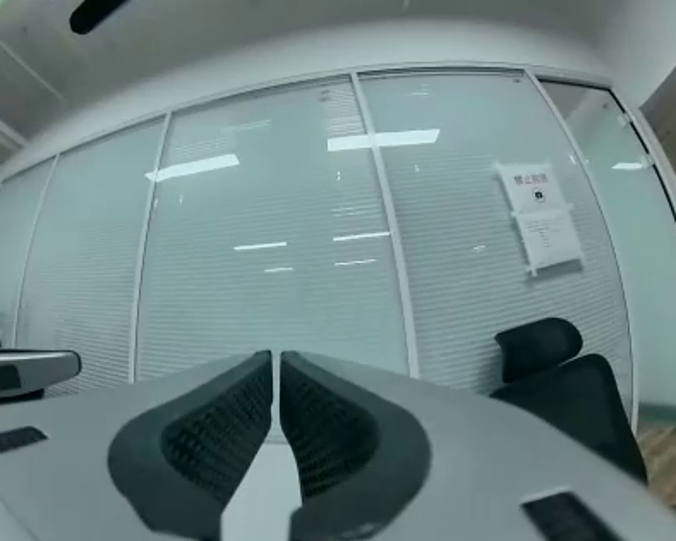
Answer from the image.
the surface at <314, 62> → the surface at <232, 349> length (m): 1.65
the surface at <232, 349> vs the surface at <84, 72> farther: surface at <84, 72>
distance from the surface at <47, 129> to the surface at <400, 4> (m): 3.47
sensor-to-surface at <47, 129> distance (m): 1.24
